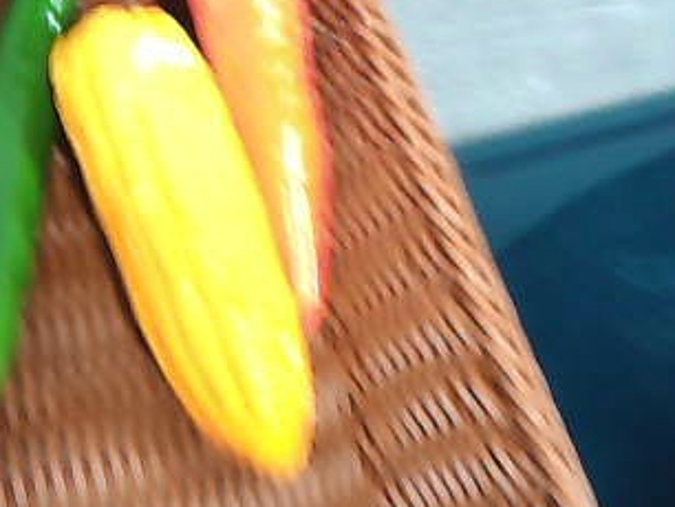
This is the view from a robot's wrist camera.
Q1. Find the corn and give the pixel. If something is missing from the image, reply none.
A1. (181, 232)

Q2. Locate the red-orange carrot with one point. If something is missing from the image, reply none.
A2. (248, 34)

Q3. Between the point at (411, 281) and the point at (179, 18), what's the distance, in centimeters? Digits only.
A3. 12.4

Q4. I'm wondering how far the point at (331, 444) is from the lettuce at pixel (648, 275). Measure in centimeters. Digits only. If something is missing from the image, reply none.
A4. none

